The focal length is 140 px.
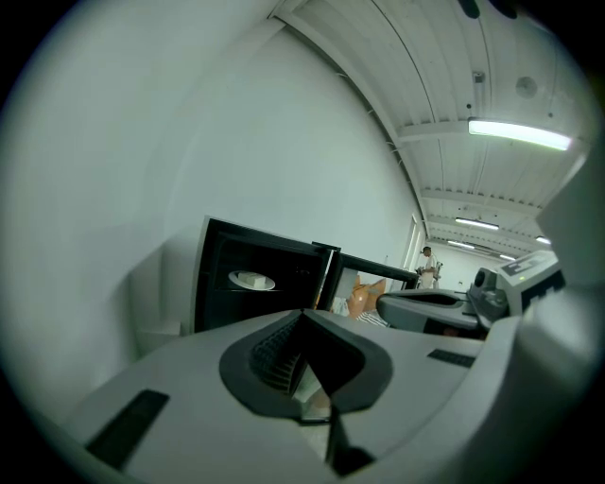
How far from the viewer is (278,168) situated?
2.533 feet

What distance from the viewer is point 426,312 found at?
10.0 centimetres

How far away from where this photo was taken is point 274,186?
781 mm

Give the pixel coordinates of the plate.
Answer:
(268, 285)

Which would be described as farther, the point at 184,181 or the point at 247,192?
the point at 247,192

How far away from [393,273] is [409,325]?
1.362ft

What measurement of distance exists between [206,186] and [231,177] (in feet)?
0.42

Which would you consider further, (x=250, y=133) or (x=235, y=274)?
(x=250, y=133)

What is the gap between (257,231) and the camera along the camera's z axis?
1.007ft

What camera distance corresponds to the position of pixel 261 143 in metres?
0.68

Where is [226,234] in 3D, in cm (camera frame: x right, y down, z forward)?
(-15.4, -1.4, 26.6)

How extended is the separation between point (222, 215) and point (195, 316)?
0.52 m

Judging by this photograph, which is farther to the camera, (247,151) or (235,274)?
(247,151)

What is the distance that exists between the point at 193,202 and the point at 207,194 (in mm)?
77

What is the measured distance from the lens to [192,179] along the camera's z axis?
519 mm

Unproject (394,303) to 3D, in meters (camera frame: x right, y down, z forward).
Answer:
(0.097, 0.066, 0.129)

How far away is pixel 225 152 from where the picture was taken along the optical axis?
0.58 m

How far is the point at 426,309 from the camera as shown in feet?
0.34

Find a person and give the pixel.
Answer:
(427, 266)
